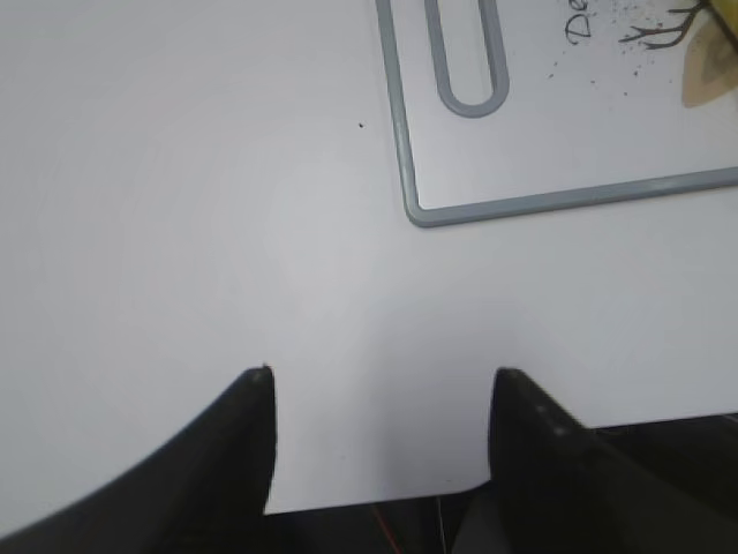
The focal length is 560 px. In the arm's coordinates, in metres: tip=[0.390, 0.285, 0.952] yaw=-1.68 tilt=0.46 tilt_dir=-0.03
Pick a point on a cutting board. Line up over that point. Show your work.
Cutting board: at (461, 210)
Going straight down, the gripper lands at: (391, 355)
Offset right in the image: about 0.038 m
Offset up in the image: about 0.081 m
Image right, in the arm's axes = (cos(yaw), sin(yaw)) = (cos(-1.68), sin(-1.68)) = (-0.109, -0.994)
Image up, in the arm's axes = (-sin(yaw), cos(yaw)) = (0.994, -0.109)
Move = offset right * image right + offset up * image up = 0.038 * (-0.109, -0.994) + 0.081 * (0.994, -0.109) = (0.076, -0.047) m
Target = tip + move = (0.390, 0.285) + (0.076, -0.047) = (0.466, 0.238) m
Length of the move = sqrt(0.076^2 + (-0.047)^2) = 0.089 m
Lined up before the move (within 0.02 m)? 0.089 >= 0.02, so no
